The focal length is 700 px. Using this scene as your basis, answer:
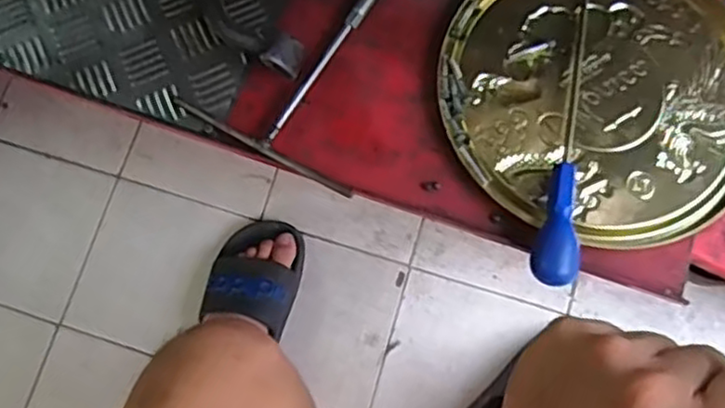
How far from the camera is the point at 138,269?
890mm

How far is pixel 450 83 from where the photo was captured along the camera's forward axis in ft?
1.935

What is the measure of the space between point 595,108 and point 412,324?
0.393 meters

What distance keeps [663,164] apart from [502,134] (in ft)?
0.430

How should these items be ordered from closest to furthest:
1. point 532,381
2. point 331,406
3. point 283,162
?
point 532,381 < point 283,162 < point 331,406

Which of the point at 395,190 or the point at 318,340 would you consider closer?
the point at 395,190

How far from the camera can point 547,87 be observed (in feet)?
1.957

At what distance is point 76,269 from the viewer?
0.892 m

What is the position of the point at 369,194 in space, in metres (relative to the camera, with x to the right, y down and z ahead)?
(0.005, -0.009, 0.582)

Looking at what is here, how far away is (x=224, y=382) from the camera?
34.4 centimetres

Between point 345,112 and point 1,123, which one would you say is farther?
point 1,123

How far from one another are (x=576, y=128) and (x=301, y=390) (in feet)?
1.117

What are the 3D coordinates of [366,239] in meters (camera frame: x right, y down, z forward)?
(0.004, 0.044, 0.901)

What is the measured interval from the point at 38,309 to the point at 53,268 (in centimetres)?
5.4

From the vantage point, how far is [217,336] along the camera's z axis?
0.360 m

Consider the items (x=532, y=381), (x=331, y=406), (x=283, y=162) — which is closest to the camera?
(x=532, y=381)

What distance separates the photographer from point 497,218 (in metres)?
0.575

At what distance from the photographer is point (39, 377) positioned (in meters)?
0.862

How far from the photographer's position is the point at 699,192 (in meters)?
0.577

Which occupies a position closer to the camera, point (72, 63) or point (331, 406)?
point (72, 63)

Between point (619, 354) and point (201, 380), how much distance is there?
190 millimetres

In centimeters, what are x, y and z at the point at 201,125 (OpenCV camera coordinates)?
(-14.0, -6.8, 59.1)

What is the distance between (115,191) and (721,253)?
72.6 centimetres
